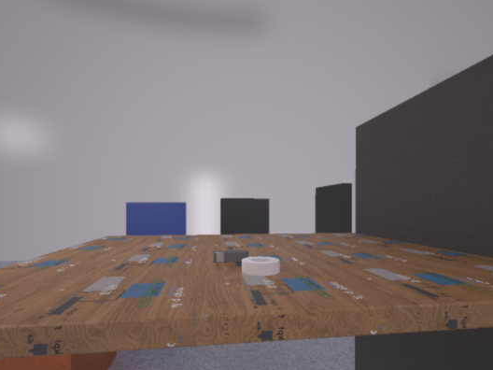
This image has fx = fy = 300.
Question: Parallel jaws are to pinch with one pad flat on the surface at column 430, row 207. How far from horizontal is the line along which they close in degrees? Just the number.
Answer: 0

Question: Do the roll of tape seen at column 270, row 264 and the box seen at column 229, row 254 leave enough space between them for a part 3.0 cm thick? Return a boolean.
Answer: true

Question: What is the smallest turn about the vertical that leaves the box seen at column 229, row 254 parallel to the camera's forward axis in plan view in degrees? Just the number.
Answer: 84

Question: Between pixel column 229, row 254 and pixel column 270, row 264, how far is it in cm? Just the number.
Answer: 12.8

